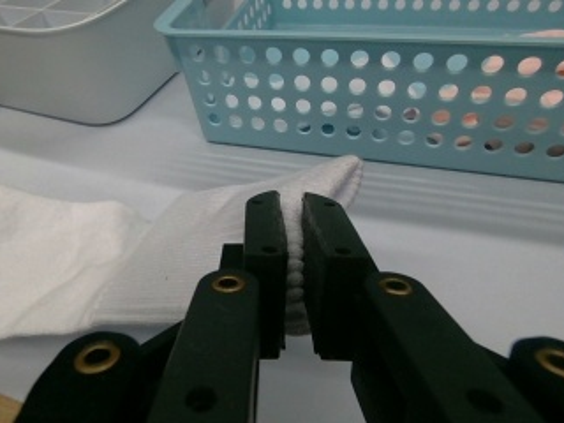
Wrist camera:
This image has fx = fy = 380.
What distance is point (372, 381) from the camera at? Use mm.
69 millimetres.
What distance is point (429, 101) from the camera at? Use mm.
202 millimetres.
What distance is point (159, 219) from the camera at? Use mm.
208 millimetres.
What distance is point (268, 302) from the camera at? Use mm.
79 millimetres.
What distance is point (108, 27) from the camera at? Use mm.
249 millimetres.
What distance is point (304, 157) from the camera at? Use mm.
250 millimetres.
